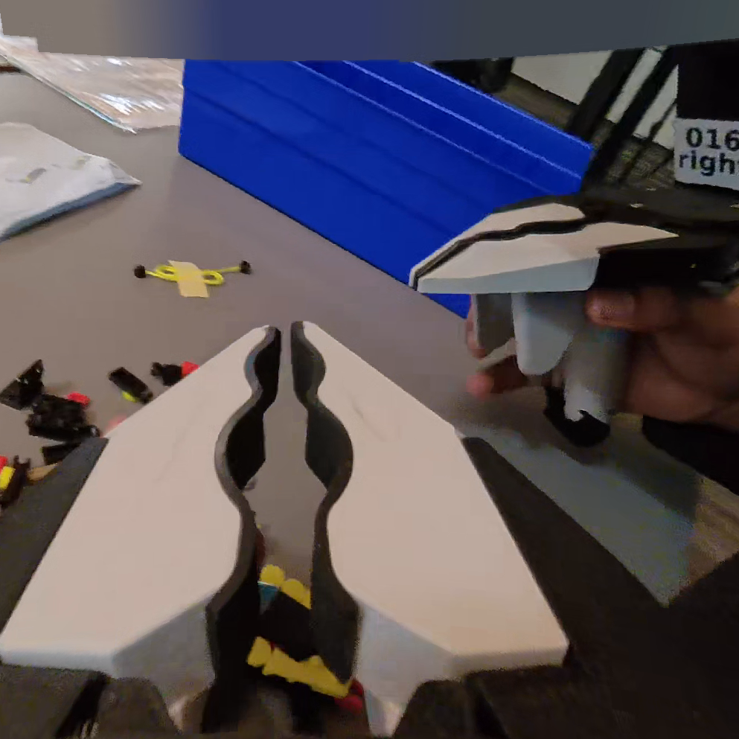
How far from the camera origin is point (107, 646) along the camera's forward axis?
0.061m

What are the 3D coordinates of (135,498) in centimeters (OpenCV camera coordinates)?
(-3.3, 1.8, 7.9)

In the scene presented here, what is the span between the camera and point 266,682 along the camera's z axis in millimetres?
184

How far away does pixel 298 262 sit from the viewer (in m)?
0.403

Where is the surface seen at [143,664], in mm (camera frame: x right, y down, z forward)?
(-25, 31, 61)

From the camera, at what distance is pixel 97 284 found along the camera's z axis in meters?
0.300

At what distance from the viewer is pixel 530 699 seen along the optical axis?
2.46 inches

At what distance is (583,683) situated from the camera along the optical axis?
6.5 centimetres

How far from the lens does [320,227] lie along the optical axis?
1.453 ft

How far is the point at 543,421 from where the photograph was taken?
14.58 inches

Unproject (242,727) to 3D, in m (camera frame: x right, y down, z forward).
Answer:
(-0.039, 0.105, 0.172)

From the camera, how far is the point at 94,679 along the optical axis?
2.30 inches
